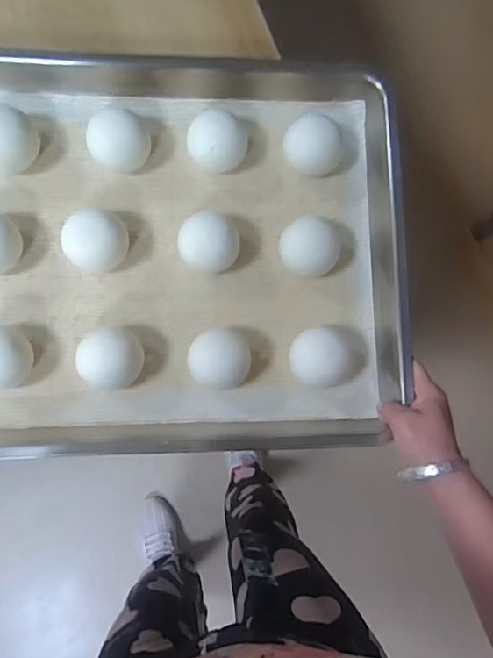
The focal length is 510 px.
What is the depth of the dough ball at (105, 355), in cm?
49.4
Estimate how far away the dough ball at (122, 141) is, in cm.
52.2
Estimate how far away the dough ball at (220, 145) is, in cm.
53.0
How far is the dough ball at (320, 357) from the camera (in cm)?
52.0
